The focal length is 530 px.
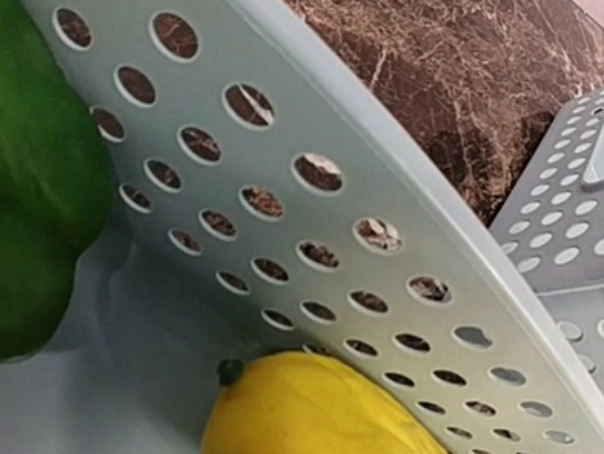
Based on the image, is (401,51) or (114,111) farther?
(401,51)

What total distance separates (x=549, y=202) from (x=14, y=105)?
0.193 meters

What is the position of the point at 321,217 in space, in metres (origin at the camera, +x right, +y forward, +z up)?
(0.003, 0.089, 0.002)

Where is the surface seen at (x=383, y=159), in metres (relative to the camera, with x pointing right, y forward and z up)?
(0.011, 0.072, 0.009)

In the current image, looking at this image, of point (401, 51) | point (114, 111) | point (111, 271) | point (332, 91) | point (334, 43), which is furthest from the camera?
point (401, 51)

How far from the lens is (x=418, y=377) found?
0.119m

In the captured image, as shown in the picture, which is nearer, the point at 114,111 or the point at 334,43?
the point at 114,111

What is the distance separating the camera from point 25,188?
0.072m

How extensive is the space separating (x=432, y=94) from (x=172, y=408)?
16.7cm

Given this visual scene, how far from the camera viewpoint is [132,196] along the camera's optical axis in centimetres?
11.3

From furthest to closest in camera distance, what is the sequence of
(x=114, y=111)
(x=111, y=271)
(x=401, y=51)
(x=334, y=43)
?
(x=401, y=51)
(x=334, y=43)
(x=111, y=271)
(x=114, y=111)

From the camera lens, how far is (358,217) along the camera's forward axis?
0.277 feet

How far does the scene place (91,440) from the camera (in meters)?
0.112

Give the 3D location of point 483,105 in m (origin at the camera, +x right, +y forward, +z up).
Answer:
(0.090, 0.247, 0.060)

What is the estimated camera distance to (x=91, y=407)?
0.114 metres

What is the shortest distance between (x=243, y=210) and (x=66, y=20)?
0.046m

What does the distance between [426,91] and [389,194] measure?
0.517 feet

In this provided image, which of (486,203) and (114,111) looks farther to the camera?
(486,203)

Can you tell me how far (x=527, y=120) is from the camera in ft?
0.896

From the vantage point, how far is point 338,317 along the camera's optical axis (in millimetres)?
113

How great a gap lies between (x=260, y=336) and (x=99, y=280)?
45mm

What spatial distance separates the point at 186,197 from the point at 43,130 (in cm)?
3.4

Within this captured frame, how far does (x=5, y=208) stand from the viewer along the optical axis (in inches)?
2.75
